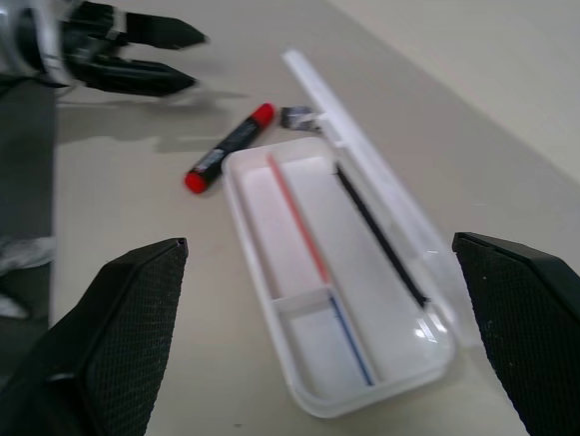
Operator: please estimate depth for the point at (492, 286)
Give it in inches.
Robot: 3.3 in
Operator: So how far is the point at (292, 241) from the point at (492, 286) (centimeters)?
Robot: 17.6 cm
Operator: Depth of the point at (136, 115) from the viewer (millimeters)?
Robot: 358 mm
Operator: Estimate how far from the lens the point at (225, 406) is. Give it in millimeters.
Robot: 189 mm
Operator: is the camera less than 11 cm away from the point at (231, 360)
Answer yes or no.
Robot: No
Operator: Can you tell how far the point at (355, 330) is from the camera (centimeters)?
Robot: 21.3 cm
